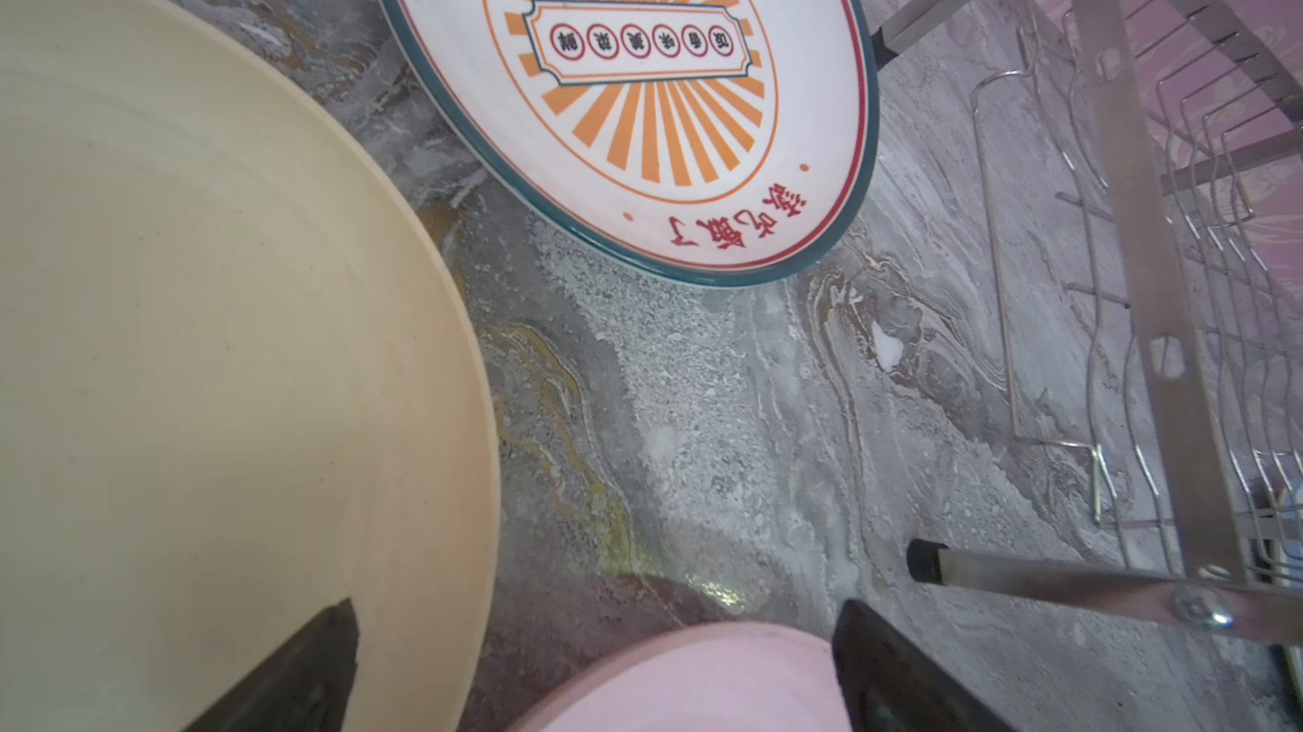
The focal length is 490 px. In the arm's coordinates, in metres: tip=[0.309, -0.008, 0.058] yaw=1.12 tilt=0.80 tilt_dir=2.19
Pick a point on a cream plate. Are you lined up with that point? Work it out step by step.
Cream plate: at (641, 58)
Spot straight below the gripper: (521, 578)
Offset right in the image ≈ 0.039 m
Offset up in the image ≈ 0.163 m
Image right, in the arm's axes = (cos(yaw), sin(yaw)) = (cos(1.12), sin(1.12)) = (0.436, 0.900)
Image up, in the arm's axes = (-sin(yaw), cos(yaw)) = (-0.900, 0.436)
Move = offset right × image right + offset up × image up = 0.039 × (0.436, 0.900) + 0.163 × (-0.900, 0.436) = (-0.130, 0.106) m
Goal = tip + move = (0.309, -0.008) + (-0.130, 0.106) = (0.179, 0.098) m
Distance to move = √((-0.130)² + 0.106²) = 0.168 m
Lined up (within 0.02 m)? 0.168 ≥ 0.02, so no
